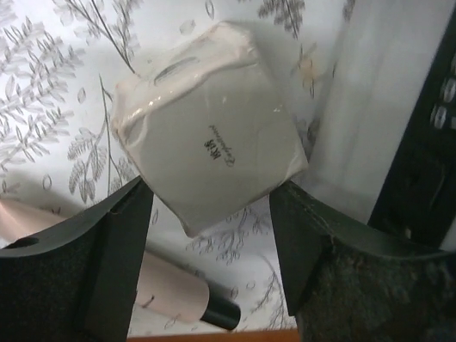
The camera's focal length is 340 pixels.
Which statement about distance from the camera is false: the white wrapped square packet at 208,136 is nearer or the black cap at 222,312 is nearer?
The black cap is nearer.

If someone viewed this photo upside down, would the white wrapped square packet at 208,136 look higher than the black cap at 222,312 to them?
No.

